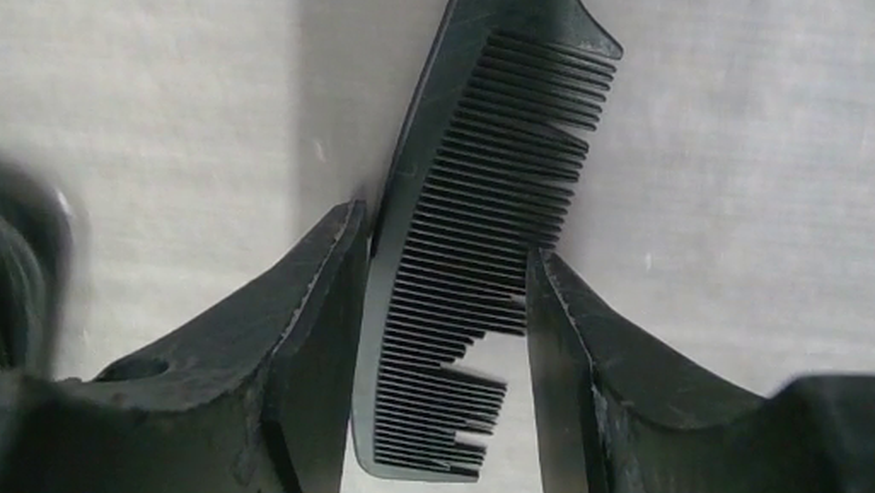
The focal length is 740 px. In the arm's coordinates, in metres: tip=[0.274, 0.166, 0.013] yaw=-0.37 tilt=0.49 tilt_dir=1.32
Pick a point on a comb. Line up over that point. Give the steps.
Comb: pixel (492, 162)
Going straight down, the gripper lands at: (453, 263)
Gap right in the picture: about 0.007 m
Gap up in the picture: about 0.022 m
Picture right, in the arm's axes = (cos(yaw), sin(yaw)) = (cos(-0.37), sin(-0.37)) = (0.932, -0.362)
Picture up, in the arm's axes = (-sin(yaw), cos(yaw)) = (0.362, 0.932)
Move = gap right * picture right + gap up * picture up = 0.007 * (0.932, -0.362) + 0.022 * (0.362, 0.932) = (0.014, 0.018) m
New position = tip + move = (0.274, 0.166) + (0.014, 0.018) = (0.288, 0.184) m
Distance to move = sqrt(0.014^2 + 0.018^2) = 0.023 m
Lined up before moving (within 0.02 m)? 0.023 >= 0.02, so no
